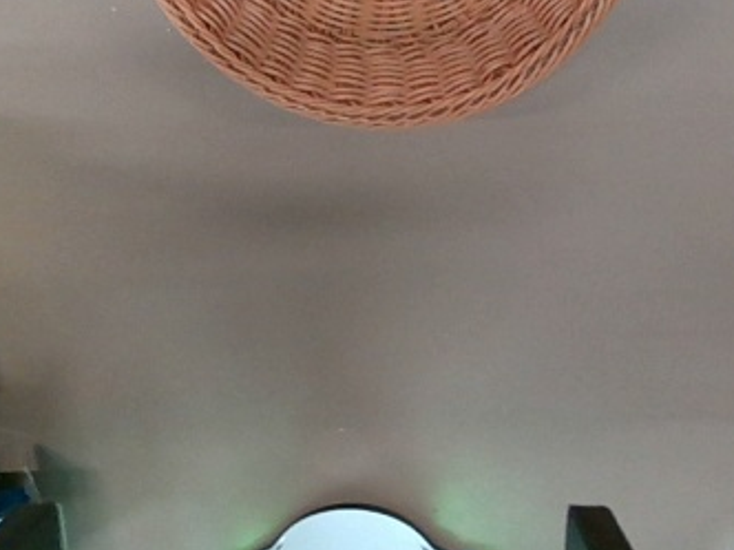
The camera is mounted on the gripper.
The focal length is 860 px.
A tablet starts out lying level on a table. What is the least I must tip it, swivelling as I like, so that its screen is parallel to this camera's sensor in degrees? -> 30°
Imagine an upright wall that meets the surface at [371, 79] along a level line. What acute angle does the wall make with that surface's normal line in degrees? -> 58°
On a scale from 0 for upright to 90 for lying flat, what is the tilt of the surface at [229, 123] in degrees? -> 90°
